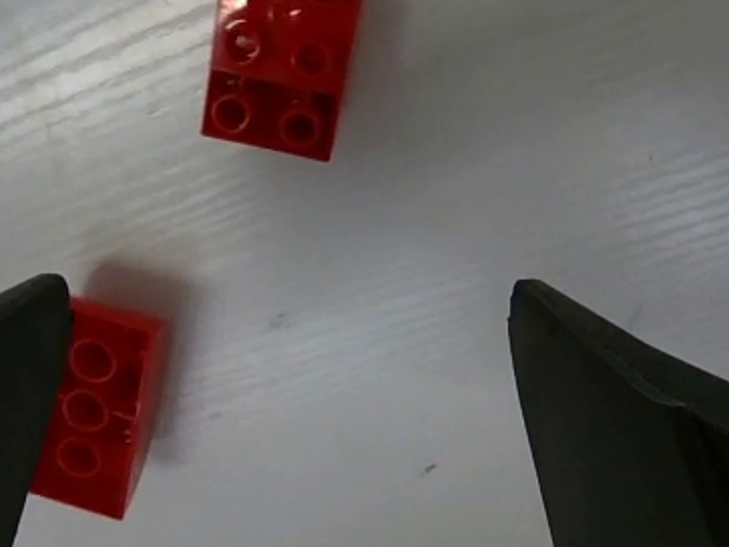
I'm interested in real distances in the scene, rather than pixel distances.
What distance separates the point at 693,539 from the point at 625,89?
0.429 ft

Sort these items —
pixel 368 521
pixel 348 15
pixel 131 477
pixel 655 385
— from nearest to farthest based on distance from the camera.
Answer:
1. pixel 655 385
2. pixel 348 15
3. pixel 131 477
4. pixel 368 521

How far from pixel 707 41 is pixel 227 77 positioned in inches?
4.38

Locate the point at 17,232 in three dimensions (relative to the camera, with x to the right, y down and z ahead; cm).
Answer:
(-9.8, -1.2, 21.7)

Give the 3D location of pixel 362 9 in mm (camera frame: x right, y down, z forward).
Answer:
(0, -63, 184)

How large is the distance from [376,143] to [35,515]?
0.167m

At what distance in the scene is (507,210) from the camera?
0.663 ft

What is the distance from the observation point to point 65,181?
209mm

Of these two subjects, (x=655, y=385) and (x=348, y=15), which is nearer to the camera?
(x=655, y=385)

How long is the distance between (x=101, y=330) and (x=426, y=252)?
0.087m

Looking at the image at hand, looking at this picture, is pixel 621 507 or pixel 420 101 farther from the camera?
pixel 420 101

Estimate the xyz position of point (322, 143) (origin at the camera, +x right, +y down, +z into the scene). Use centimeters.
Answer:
(-1.0, -3.0, 18.1)

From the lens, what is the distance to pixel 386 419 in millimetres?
230

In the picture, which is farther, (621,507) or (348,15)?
(348,15)

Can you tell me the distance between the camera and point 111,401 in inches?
8.31

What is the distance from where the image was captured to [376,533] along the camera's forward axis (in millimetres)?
247

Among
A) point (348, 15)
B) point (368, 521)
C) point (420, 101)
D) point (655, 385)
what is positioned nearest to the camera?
point (655, 385)

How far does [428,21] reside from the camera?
18.4 centimetres

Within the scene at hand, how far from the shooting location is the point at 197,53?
19.2cm

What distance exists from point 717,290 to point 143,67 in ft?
0.515

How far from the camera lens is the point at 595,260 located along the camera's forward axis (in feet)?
0.675

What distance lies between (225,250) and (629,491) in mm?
139

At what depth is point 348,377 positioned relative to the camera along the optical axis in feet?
0.740
